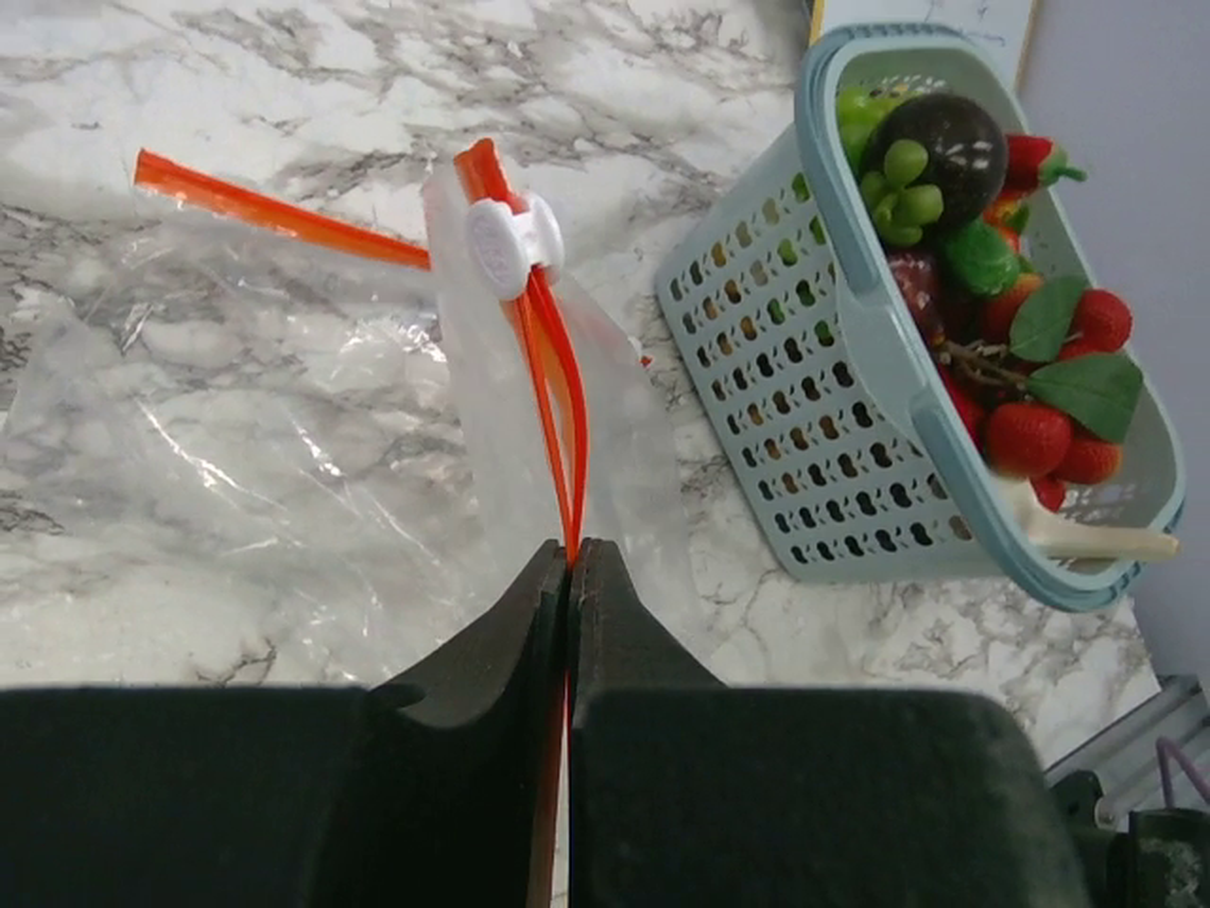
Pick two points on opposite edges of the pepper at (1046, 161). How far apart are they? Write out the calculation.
Real size ≈ 2.3 cm
Edges: (1045, 187), (1047, 139)
Apparent size = √((1047 − 1045)² + (187 − 139)²) = 48 px
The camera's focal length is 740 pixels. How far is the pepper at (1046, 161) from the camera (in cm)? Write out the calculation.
Depth = focal length × real size ÷ apparent size = 740 × 2.3 ÷ 48 = 35.5 cm
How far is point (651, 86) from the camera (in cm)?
52.4
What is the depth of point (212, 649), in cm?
30.4
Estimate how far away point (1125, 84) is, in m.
0.667
